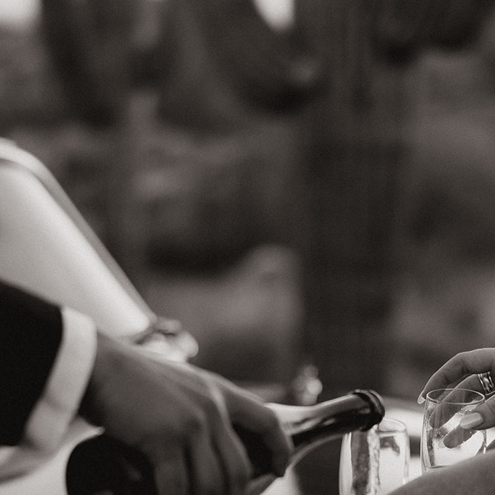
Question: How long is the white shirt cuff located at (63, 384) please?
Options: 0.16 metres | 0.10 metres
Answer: 0.10 metres

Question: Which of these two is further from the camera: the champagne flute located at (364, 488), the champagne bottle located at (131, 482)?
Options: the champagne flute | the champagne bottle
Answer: the champagne flute

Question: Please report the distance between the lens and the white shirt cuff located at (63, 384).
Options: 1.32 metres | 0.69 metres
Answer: 1.32 metres

